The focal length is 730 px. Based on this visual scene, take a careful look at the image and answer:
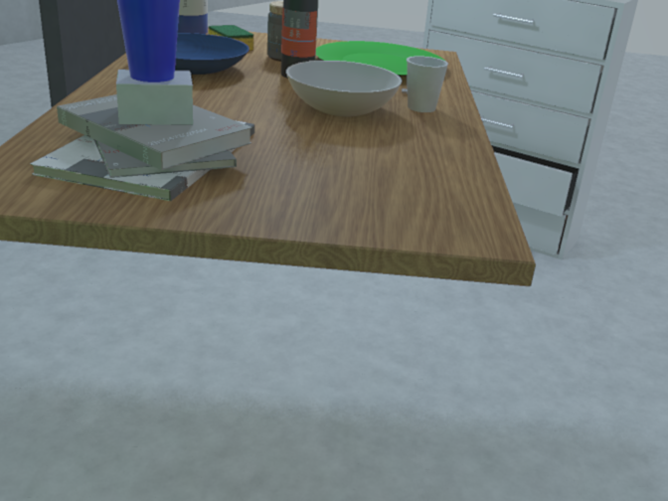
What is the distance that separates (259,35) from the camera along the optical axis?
1.564 metres

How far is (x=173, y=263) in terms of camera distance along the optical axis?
7.565ft

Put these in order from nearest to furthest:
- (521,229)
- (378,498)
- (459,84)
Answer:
(521,229)
(459,84)
(378,498)

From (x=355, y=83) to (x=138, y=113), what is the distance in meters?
0.432

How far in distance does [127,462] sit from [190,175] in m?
0.931

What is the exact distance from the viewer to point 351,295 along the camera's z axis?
7.242 feet

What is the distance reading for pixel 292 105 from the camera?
1148 mm

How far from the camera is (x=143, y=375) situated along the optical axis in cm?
182.0

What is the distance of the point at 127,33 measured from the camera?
0.847m

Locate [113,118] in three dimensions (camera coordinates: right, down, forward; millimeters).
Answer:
(-265, -159, 899)

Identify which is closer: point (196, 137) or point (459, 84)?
point (196, 137)

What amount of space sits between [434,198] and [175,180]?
0.300 metres

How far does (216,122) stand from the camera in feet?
3.000

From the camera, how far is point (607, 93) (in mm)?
2293

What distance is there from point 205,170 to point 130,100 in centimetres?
11.6

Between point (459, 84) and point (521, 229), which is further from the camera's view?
point (459, 84)

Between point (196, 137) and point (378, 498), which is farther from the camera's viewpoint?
point (378, 498)

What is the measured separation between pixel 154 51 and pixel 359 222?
12.21 inches

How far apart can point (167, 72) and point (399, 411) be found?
1.121 meters

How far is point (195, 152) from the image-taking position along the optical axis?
2.809 ft

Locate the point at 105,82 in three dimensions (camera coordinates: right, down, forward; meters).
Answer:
(-0.360, -0.267, 1.183)

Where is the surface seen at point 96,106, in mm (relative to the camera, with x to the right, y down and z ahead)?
(-295, -179, 934)

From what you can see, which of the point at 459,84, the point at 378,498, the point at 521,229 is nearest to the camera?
the point at 521,229
